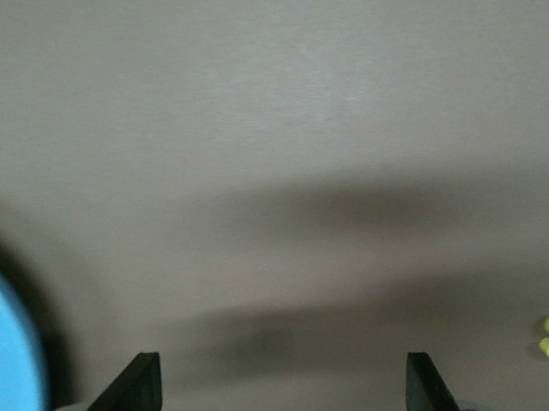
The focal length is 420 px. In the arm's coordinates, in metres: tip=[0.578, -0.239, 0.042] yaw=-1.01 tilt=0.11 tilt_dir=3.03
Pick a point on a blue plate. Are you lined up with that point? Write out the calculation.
Blue plate: pixel (4, 376)
Where the gripper would land: (297, 310)
Gap right in the picture ≈ -0.155 m
Gap up in the picture ≈ -0.034 m
Picture right, in the arm's axes = (cos(yaw), sin(yaw)) = (cos(-1.01), sin(-1.01)) = (0.532, -0.847)
Picture up, in the arm's axes = (-sin(yaw), cos(yaw)) = (0.847, 0.532)
Move = gap right × picture right + gap up × picture up = -0.155 × (0.532, -0.847) + (-0.034) × (0.847, 0.532) = (-0.111, 0.113) m
Goal = tip + move = (0.578, -0.239) + (-0.111, 0.113) = (0.467, -0.126) m
Length of the move = √((-0.111)² + 0.113²) = 0.158 m
Lined up (within 0.02 m)? 0.158 ≥ 0.02, so no
